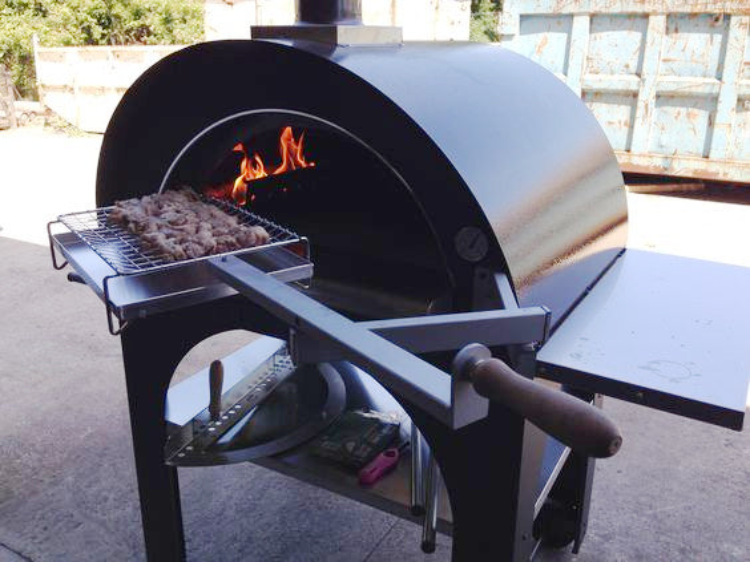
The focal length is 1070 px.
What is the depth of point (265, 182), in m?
2.37
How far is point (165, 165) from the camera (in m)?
2.17
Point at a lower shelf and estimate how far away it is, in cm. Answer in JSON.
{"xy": [327, 470], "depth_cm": 222.7}
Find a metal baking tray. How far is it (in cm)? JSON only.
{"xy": [158, 275], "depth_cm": 196.4}
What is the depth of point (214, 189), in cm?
232.6
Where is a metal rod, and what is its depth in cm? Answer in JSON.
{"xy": [416, 472], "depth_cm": 221.7}
